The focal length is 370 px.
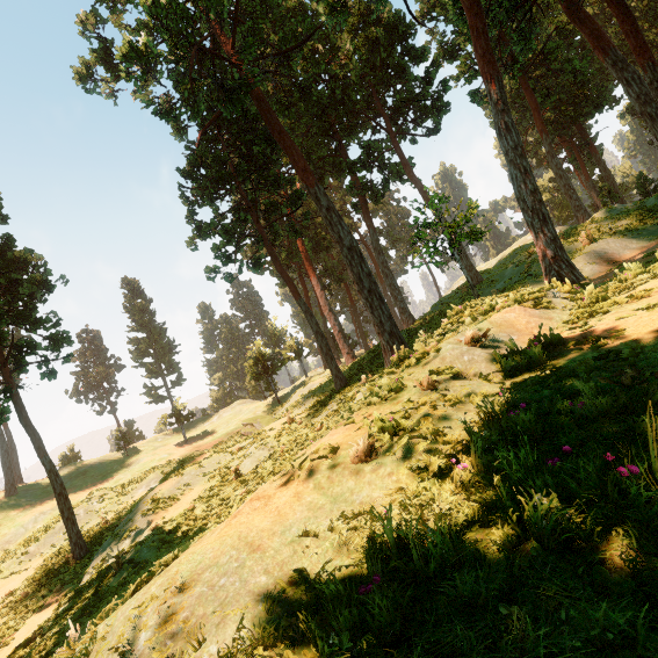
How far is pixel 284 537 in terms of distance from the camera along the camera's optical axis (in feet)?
11.2

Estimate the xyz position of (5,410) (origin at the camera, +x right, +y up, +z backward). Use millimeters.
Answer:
(-17039, -4283, -19569)

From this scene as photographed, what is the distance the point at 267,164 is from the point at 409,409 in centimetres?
2360

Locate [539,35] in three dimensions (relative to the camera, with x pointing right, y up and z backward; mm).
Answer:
(27477, 38378, -48588)

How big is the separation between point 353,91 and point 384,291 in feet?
117

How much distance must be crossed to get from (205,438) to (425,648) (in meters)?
44.7

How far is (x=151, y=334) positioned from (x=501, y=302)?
54.6 meters

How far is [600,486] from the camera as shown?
236cm

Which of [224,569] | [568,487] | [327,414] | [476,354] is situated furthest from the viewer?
[327,414]

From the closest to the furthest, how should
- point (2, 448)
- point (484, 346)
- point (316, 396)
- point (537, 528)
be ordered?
point (537, 528)
point (484, 346)
point (316, 396)
point (2, 448)

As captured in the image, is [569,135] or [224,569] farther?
[569,135]

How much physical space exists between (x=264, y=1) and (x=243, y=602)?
3228 centimetres

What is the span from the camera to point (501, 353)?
6.11 metres

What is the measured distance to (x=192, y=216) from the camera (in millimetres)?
24420

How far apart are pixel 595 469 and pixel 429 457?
62.7 inches

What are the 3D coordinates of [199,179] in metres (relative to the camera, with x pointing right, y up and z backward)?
(-7.27, 8.37, -20.81)

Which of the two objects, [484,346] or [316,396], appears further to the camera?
[316,396]

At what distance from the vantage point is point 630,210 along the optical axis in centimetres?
2699

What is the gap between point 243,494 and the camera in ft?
48.8

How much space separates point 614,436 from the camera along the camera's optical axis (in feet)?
9.63

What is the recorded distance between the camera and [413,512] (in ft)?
9.53

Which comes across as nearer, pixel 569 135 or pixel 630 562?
pixel 630 562

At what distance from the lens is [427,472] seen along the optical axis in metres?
3.69
